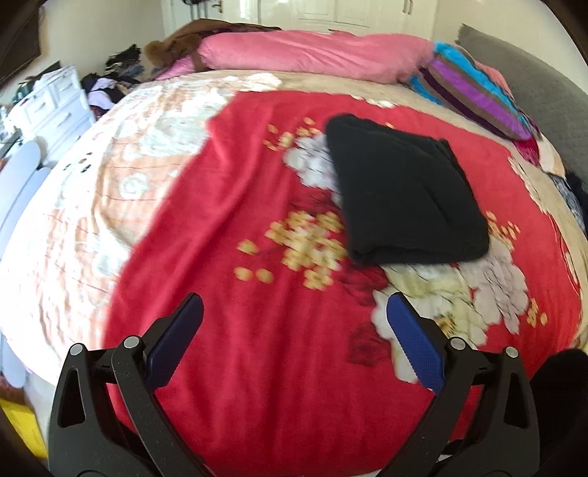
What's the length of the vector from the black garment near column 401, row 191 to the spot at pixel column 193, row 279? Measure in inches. 9.0 inches
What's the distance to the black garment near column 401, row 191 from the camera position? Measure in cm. 21.7 centimeters
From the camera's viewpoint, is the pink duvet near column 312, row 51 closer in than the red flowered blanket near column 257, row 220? No
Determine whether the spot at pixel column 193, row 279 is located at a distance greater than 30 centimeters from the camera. No
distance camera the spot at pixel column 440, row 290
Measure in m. 0.207 meters
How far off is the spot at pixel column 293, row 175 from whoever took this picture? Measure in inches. 12.4 inches
